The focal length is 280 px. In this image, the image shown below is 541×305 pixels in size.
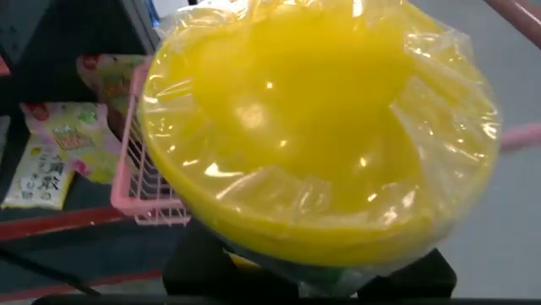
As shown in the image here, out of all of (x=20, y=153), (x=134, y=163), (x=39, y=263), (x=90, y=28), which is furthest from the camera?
(x=39, y=263)

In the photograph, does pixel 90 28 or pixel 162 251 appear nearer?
pixel 90 28

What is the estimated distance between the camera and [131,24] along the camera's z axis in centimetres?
57.0

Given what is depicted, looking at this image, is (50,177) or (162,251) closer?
(50,177)

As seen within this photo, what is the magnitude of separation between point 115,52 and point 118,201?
0.391 meters

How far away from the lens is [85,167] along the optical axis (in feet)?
1.933

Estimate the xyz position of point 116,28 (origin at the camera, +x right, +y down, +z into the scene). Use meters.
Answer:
(-0.315, -0.258, 0.573)

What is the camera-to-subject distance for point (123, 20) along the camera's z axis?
561 mm

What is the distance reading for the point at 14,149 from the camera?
28.25 inches

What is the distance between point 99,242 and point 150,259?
19.9 centimetres

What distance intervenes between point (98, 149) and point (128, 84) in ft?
0.532

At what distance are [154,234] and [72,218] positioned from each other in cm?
39.9

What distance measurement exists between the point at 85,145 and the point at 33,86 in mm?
266

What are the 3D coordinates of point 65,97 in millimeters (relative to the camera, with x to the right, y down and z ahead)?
(-502, -138, 686)

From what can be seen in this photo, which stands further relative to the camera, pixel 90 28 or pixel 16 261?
pixel 16 261

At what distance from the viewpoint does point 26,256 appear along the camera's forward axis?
3.127ft

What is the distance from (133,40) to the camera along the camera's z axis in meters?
0.600

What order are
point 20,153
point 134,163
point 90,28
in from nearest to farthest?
1. point 134,163
2. point 90,28
3. point 20,153

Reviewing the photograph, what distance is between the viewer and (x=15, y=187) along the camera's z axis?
2.065 feet

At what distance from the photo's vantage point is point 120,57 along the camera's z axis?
609 millimetres

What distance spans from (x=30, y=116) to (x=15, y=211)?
23.0 centimetres

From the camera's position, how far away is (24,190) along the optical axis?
24.64 inches

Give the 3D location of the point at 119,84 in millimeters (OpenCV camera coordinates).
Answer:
(-334, -155, 620)
